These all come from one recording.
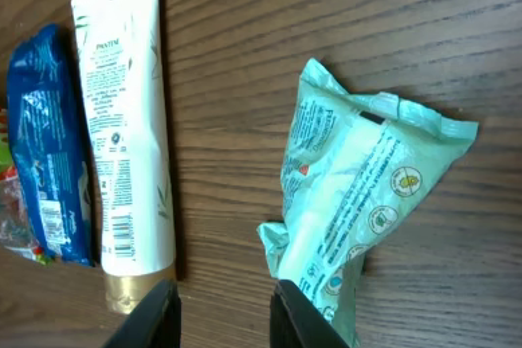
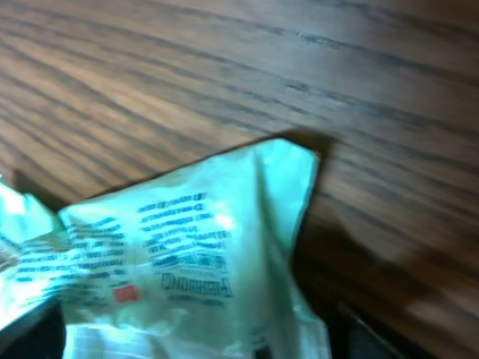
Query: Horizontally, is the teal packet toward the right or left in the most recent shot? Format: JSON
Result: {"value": "left"}
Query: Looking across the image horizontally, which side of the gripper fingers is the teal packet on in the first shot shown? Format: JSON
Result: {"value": "right"}
